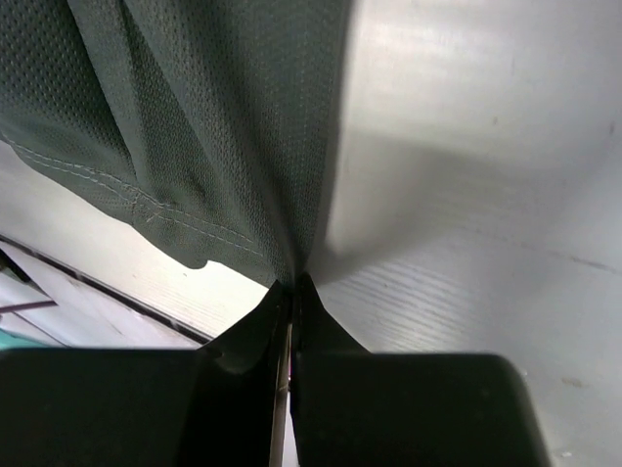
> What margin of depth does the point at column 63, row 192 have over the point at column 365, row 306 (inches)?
Something like 2.3 inches.
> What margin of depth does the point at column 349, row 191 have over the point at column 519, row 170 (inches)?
Something like 1.0 inches.
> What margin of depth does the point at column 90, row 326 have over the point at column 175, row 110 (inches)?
Something like 11.5 inches.
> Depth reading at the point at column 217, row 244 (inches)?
6.3 inches, roughly.
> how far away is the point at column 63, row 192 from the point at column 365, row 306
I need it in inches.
About 6.7 inches, straight-line.
